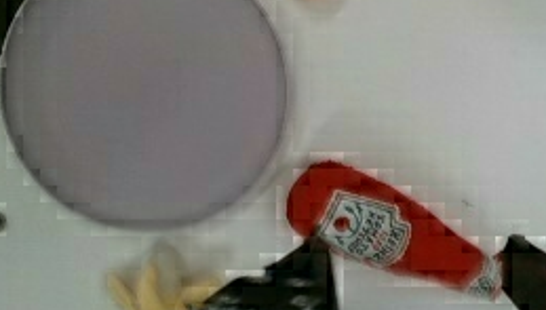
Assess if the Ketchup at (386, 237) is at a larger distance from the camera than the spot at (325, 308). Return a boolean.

True

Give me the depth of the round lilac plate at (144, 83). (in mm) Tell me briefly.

The round lilac plate at (144, 83) sits about 560 millimeters away.

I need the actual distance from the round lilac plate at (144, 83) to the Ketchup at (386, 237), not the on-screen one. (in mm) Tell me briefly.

Approximately 243 millimeters.

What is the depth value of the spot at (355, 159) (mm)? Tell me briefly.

Close to 572 millimeters.

